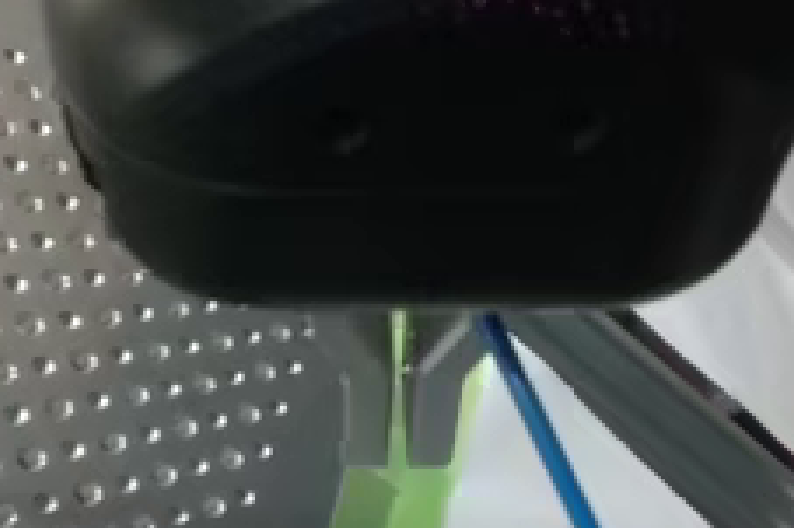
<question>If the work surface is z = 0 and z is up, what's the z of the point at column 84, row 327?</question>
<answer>Its height is 0.000 meters.</answer>
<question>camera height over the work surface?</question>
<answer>It's 0.279 meters up.</answer>
